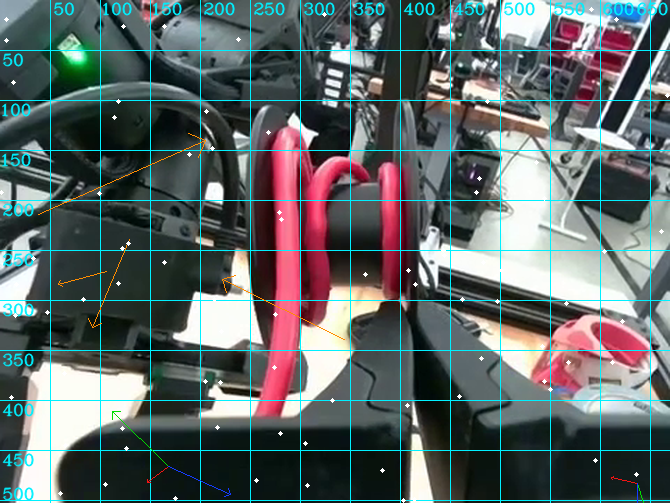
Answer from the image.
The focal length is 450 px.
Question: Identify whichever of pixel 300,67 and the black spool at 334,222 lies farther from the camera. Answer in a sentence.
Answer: Between pixel 300,67 and the black spool at 334,222, the one lying at greater depth is pixel 300,67.

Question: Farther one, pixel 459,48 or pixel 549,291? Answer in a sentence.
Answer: Between pixel 459,48 and pixel 549,291, the more distant from the lens is pixel 459,48.

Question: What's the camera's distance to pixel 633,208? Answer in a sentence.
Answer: Seen from the camera, pixel 633,208 lies at a depth of 353.4 centimetres.

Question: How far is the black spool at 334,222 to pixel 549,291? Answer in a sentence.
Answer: As the crow flies, the black spool at 334,222 to pixel 549,291 is 64.2 centimetres.

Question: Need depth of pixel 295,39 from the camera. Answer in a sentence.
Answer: Pixel 295,39 is at a depth of 25.4 centimetres.

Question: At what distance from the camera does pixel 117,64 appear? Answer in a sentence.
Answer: The distance from the camera to pixel 117,64 comes out to 18.5 centimetres.

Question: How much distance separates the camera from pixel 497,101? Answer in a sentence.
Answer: From the look of it, pixel 497,101 is 208.3 centimetres from the camera.

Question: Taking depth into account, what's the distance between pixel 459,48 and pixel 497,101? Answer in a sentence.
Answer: The straight-line distance between pixel 459,48 and pixel 497,101 is 30.5 centimetres.

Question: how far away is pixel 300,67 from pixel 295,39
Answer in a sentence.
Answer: The estimated distance from pixel 300,67 to pixel 295,39 is 1.7 centimetres.

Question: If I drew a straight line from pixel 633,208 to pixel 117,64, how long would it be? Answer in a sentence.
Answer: Measured in 3D, the distance from pixel 633,208 to pixel 117,64 is 420.0 centimetres.

